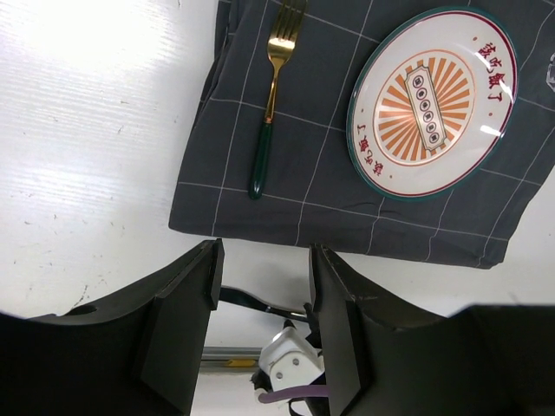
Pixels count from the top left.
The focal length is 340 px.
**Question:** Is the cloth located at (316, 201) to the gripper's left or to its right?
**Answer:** Looks like right.

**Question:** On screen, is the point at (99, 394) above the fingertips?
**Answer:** No.

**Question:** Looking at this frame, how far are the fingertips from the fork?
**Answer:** The fingertips are 9.1 in from the fork.

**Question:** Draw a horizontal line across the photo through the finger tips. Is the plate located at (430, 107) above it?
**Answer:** Yes.

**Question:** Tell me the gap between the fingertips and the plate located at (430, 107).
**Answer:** The gap is 12.2 in.

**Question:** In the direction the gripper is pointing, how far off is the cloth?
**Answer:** Approx. 6.9 in.

